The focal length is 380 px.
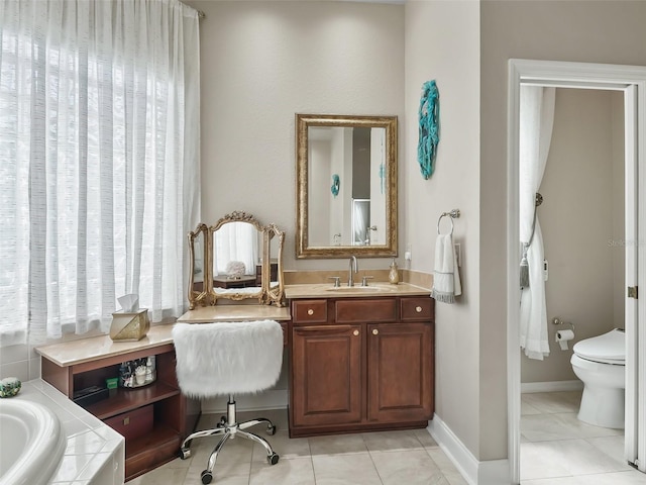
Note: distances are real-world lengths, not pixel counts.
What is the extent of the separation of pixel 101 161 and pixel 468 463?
2726mm

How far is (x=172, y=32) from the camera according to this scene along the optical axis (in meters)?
2.69

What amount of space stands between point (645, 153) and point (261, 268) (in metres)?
2.47

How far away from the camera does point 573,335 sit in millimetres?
2986

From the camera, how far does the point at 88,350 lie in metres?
2.08

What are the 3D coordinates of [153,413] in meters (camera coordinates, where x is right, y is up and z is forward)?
(-1.07, -1.08, 2.41)

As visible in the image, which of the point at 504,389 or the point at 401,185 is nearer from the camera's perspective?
the point at 504,389

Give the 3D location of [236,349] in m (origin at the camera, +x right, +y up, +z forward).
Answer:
(-0.47, -0.58, 2.07)

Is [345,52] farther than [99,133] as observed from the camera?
Yes

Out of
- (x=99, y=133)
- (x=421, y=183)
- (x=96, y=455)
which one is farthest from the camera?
(x=421, y=183)

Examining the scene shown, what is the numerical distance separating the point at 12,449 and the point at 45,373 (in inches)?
27.8

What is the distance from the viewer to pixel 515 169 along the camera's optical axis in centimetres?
196

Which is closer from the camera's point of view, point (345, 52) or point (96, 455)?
point (96, 455)

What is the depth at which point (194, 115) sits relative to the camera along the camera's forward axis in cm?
279

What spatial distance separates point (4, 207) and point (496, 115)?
2590mm

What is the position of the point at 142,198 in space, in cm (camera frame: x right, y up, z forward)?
(-118, 29, 251)

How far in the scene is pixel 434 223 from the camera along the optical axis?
2535mm

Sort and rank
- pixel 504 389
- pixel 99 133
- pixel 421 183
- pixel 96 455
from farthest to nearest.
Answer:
pixel 421 183
pixel 99 133
pixel 504 389
pixel 96 455

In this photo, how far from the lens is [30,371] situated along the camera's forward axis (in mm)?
2115

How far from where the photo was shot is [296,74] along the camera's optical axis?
298cm

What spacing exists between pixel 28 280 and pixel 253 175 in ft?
5.11

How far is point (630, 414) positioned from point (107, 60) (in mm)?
3733

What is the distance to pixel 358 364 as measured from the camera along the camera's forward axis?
2.47m
